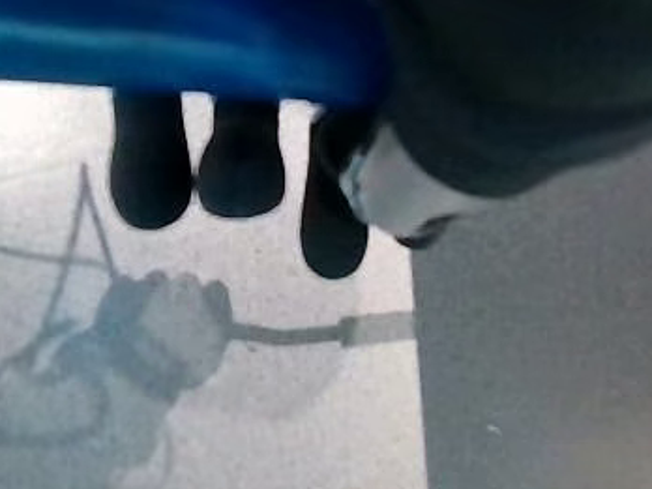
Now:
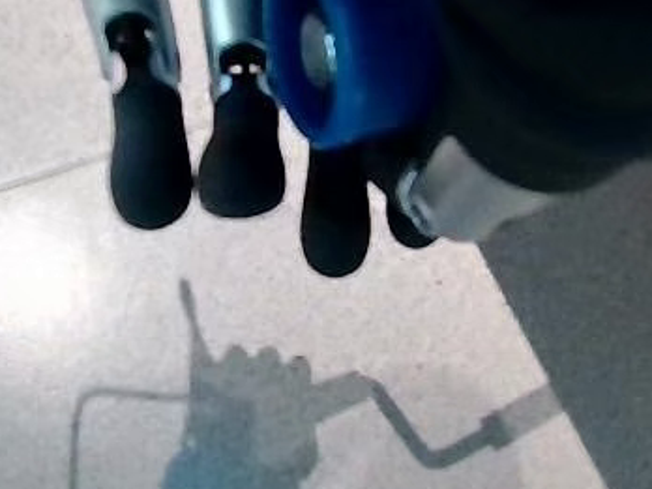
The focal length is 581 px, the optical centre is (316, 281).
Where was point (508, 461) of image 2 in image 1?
[348, 358]
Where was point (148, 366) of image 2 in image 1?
[56, 140]
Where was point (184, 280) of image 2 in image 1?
hidden
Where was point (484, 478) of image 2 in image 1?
[320, 362]
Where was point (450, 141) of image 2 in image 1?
on the gripper
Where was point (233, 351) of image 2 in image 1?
hidden
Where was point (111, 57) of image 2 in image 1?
moved
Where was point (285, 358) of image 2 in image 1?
hidden
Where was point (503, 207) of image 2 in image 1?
on the gripper
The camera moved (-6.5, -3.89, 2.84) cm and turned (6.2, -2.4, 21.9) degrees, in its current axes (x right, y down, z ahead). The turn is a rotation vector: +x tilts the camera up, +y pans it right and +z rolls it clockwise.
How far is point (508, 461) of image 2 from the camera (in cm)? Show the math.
Same point in image 1: (348, 358)
Lens distortion: small
Corrected for the turn = (348, 358) rotated by (-6.2, 2.4, -21.9) degrees = (412, 399)
Shift in x = 412 − 508 = -96 px
Pixels from centre = 412 − 316 = 96 px
Depth = (focal length × move right − pixels from centre × move ahead) ÷ shift = (581 × (-6.5) − 96 × 2.84) ÷ (-96) = (-3776.5 − 272.64) ÷ (-96) = -4049.14 ÷ (-96) = 42.2 cm
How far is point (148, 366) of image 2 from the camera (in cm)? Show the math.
Same point in image 1: (56, 140)
Lens distortion: small
Corrected for the turn = (56, 140) rotated by (-6.2, 2.4, -21.9) degrees = (66, 304)
Shift in x = 66 − 148 = -82 px
Pixels from centre = 66 − 316 = -250 px
Depth = (focal length × move right − pixels from centre × move ahead) ÷ shift = (581 × (-6.5) − (-250) × 2.84) ÷ (-82) = (-3776.5 − (-710)) ÷ (-82) = -3066.5 ÷ (-82) = 37.4 cm
